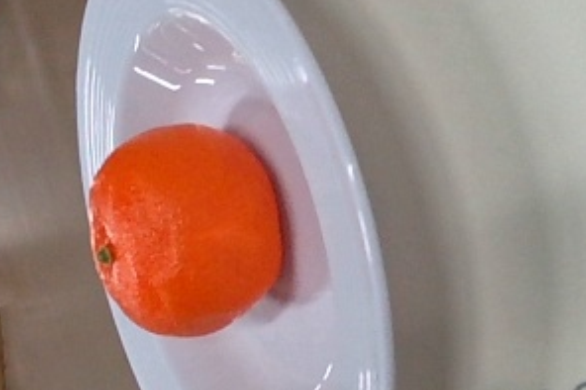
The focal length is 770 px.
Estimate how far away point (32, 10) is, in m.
0.517
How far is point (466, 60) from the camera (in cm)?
18.6
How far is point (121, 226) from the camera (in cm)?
25.2
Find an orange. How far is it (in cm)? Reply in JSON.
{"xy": [187, 232], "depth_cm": 24.2}
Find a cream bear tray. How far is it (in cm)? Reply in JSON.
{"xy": [581, 36], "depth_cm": 15.8}
